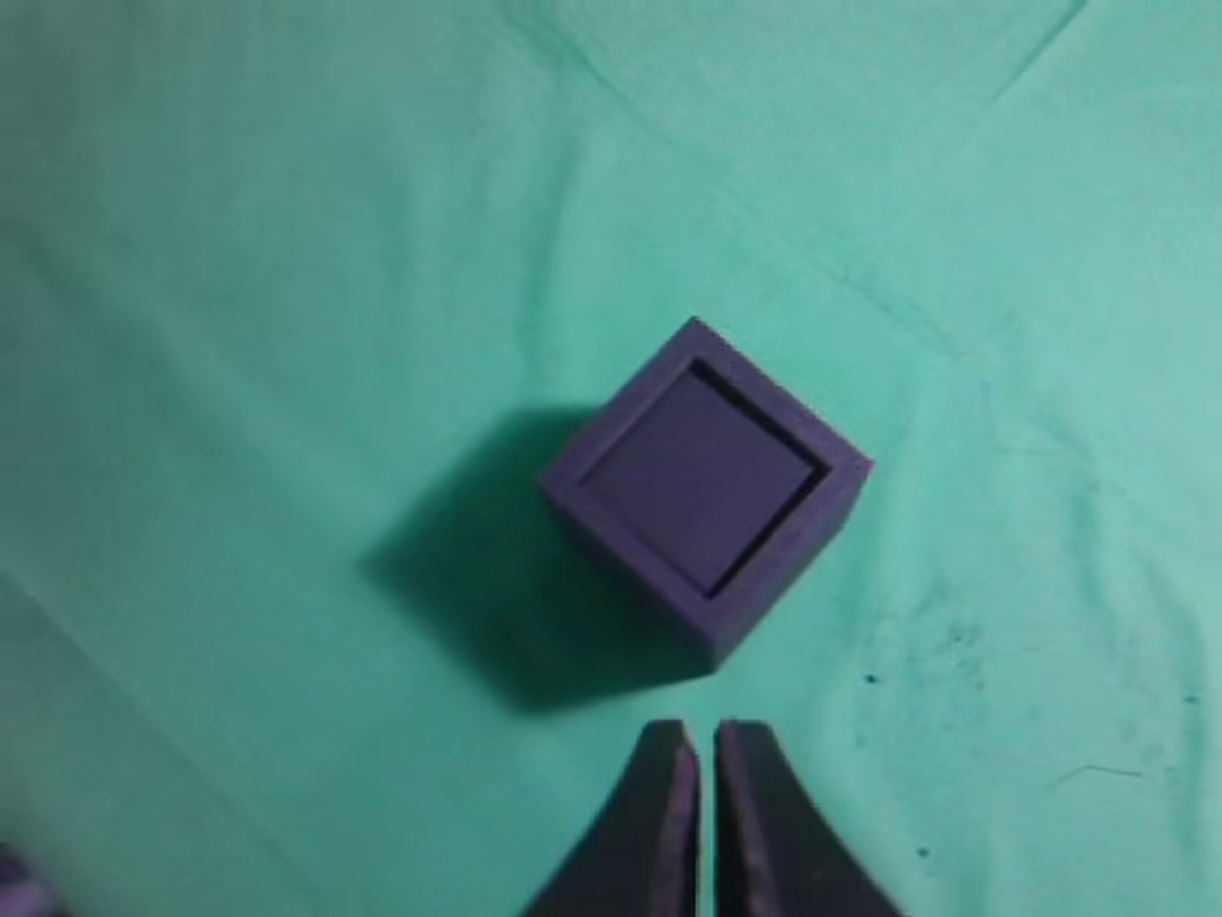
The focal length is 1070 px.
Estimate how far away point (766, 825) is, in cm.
9.1
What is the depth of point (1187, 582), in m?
0.430
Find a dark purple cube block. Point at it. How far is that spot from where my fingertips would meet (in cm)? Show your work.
Where the fingertips would meet: at (696, 712), depth ~ 12.1 cm
Dark purple cube block: at (705, 481), depth ~ 36.1 cm
Ahead = object depth - fingertip depth = 36.1 - 12.1 = 24.0 cm
Right of the fingertips ~ 0.1 cm
Down from the fingertips ~ -2.7 cm
Total distance = sqrt(ahead**2 + right**2 + down**2) = sqrt(24.0**2 + 0.1**2 + (-2.7)**2) = 24.2 cm
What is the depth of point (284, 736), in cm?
41.6
